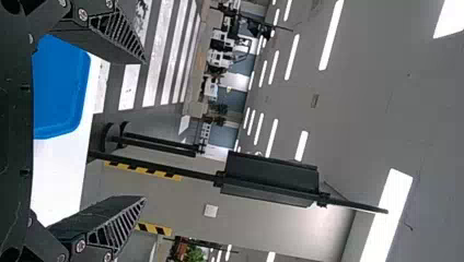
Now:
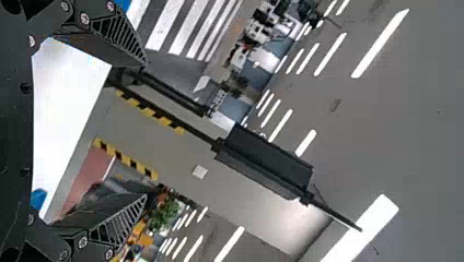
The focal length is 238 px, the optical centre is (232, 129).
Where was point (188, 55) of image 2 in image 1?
[162, 102]
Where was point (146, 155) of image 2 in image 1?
[152, 213]
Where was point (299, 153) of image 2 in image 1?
[299, 158]
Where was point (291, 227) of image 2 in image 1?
[319, 234]
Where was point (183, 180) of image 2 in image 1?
[197, 225]
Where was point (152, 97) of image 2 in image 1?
[140, 155]
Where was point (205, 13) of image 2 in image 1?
[165, 59]
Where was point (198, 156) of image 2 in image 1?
[204, 196]
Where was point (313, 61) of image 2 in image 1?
[280, 68]
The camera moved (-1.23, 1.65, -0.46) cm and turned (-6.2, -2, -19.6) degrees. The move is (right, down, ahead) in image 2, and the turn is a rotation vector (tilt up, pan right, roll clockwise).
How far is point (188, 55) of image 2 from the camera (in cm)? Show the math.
In image 1: (162, 102)
Lens distortion: small
Without the rotation = (162, 102) rotated by (6.2, 2, 19.6) degrees = (187, 55)
Disparity in x = 187 - 188 = -1 px, too small to triangulate
Depth by eye: about 388.1 cm
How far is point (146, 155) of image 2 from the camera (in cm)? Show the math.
In image 1: (152, 213)
Lens distortion: small
Without the rotation = (152, 213) rotated by (6.2, 2, 19.6) degrees = (145, 156)
Disparity in x = 145 - 146 = -1 px, too small to triangulate
Depth by eye: about 244.4 cm
